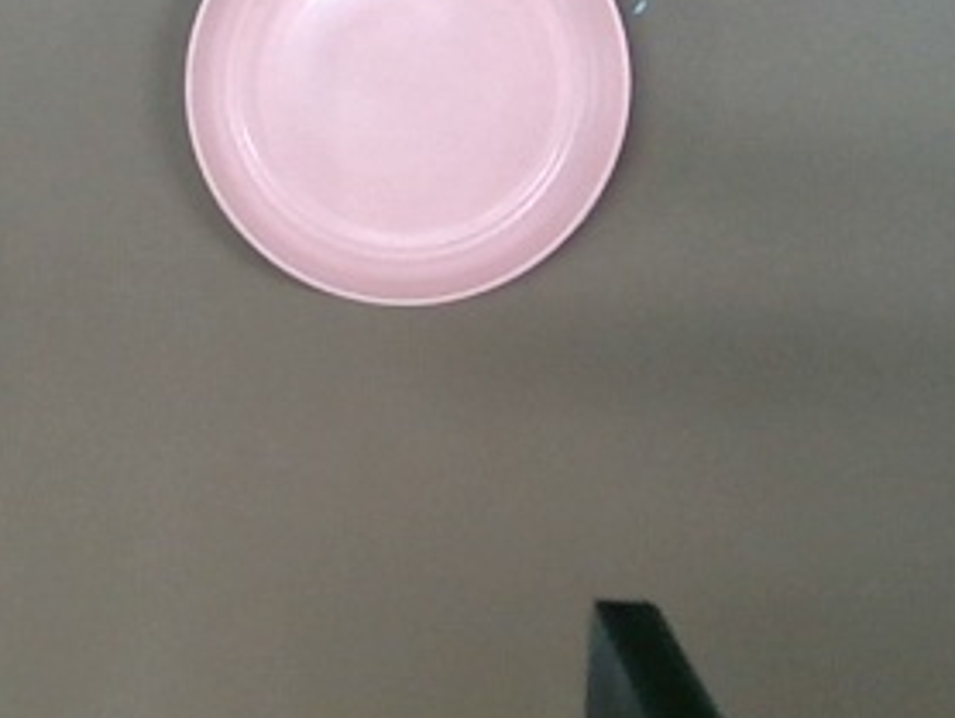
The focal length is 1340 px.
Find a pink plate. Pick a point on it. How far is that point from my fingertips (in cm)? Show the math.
Where the fingertips would meet: at (198, 672), depth ≈ 16.4 cm
Pink plate: at (403, 53), depth ≈ 61.7 cm
Forward = object depth - fingertip depth = 61.7 - 16.4 = 45.3 cm
Right of the fingertips ≈ 6.6 cm
Down from the fingertips ≈ -11.6 cm
Total distance = √(forward² + right² + down²) = √(45.3² + 6.6² + (-11.6)²) = 47.2 cm
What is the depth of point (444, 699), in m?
0.669
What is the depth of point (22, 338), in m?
0.649
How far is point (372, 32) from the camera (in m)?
0.616
